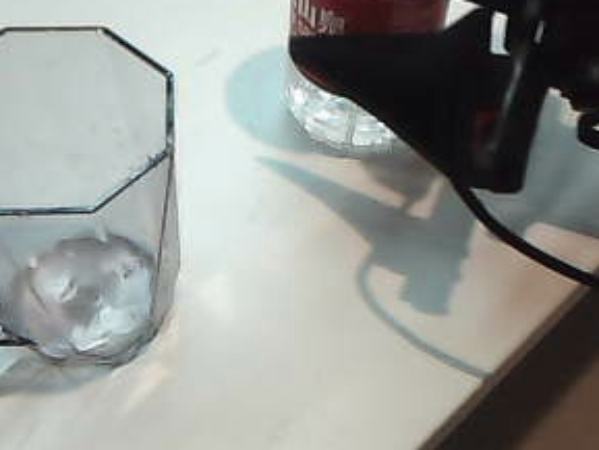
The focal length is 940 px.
Question: quick q: the spot at pixel (239, 241) under 20 inches from the cam? Reply YES or NO.
Answer: YES.

Question: Depth reading at the spot at pixel (457, 374) in inches? Use a full sentence.
Answer: By my estimate, the spot at pixel (457, 374) is 13.9 inches from the camera.

Question: I'd like the distance from the camera to the spot at pixel (241, 370). I need it in inches. Use a full sentence.
Answer: The depth of the spot at pixel (241, 370) is 13.8 inches.

